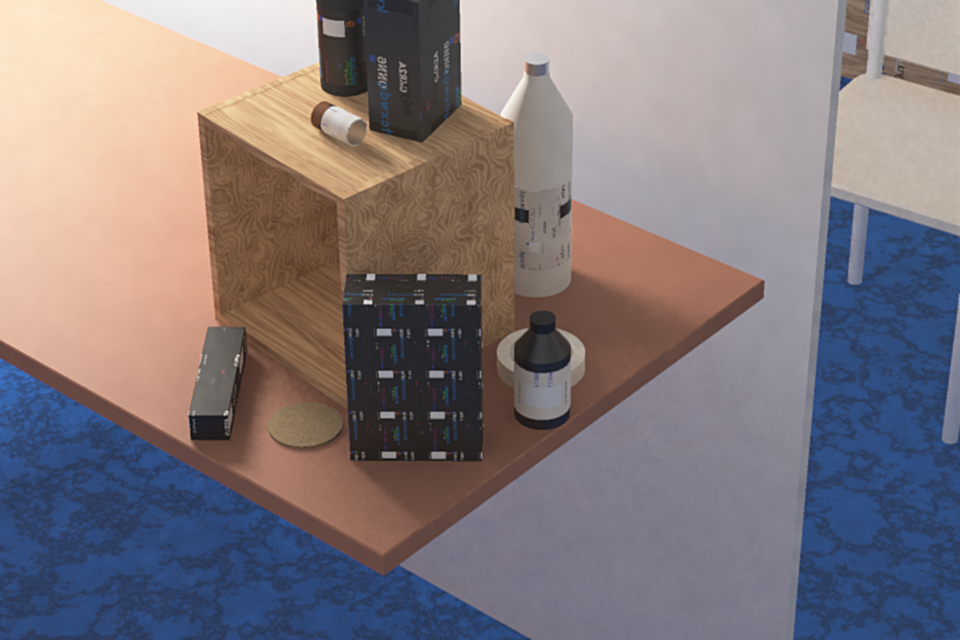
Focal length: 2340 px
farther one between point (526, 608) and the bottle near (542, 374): point (526, 608)
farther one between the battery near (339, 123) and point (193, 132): point (193, 132)
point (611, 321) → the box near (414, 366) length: 0.39 metres
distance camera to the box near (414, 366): 2.58 metres
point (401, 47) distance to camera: 2.61 metres
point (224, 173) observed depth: 2.78 metres
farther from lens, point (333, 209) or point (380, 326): point (333, 209)
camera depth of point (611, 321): 2.88 metres
